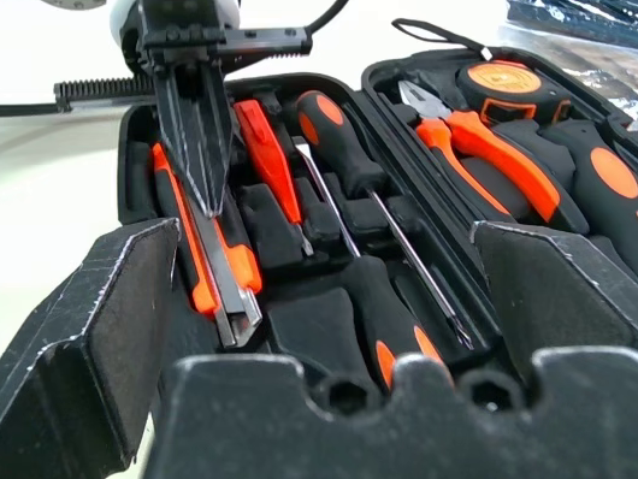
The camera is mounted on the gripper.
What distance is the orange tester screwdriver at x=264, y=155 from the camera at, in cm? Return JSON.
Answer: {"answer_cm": 25.2}
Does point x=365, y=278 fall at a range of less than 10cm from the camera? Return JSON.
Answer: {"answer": false}
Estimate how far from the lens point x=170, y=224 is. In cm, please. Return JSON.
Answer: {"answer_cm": 10.1}
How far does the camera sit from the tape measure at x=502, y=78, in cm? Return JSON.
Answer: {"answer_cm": 31.3}
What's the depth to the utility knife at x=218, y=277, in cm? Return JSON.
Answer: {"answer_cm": 19.9}
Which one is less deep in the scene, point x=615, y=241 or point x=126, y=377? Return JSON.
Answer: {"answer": "point x=126, y=377"}
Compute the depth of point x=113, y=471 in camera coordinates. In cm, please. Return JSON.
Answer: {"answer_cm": 6.6}
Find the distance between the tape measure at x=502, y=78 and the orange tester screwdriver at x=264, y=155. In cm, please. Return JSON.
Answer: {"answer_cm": 17.2}
